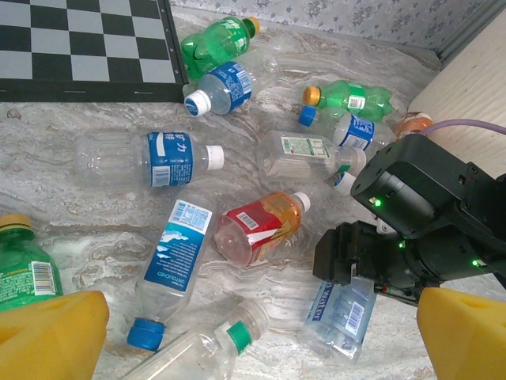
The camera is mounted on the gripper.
**Question:** Exercise: find the lateral displacement from the fingertips to the green bottle at (208,49). I need it in cm. Roughly is fine.
**Answer:** left by 8

**Question:** Exercise: find the lateral displacement from the fingertips to the blue label at (171,152). I need it in cm. Roughly is fine.
**Answer:** left by 10

**Question:** Exercise: find the lateral displacement from the fingertips to the chessboard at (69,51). I need it in cm. Roughly is fine.
**Answer:** left by 24

**Question:** Exercise: find the lateral displacement from the fingertips to the blue-labelled bottle at (166,281). I need it in cm. Roughly is fine.
**Answer:** left by 9

**Question:** How far to go forward till I'm level with the green bottle at (208,49)? I need it in cm. Roughly is fine.
**Answer:** 42

**Question:** up or down in the cam view to aim at the chessboard
**Answer:** up

**Question:** What advance is still needed to bring the fingertips level with the blue label at (171,152)? I need it in cm. Roughly is fine.
**Answer:** 26

